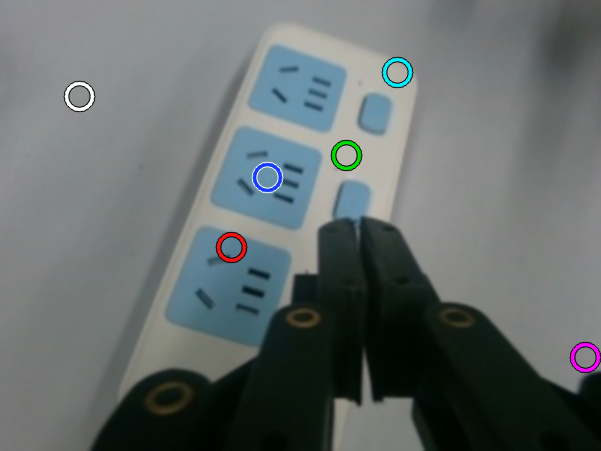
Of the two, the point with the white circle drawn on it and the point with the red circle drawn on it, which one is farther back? point with the white circle drawn on it
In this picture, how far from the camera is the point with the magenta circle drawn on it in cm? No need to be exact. 18
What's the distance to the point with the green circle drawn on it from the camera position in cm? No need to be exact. 16
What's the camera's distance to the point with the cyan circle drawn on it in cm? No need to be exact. 18
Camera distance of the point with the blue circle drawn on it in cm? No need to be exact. 15
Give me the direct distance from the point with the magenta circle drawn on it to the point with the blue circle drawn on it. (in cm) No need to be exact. 16
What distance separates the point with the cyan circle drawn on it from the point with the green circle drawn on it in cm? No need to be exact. 5
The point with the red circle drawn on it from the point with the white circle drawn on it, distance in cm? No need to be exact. 11
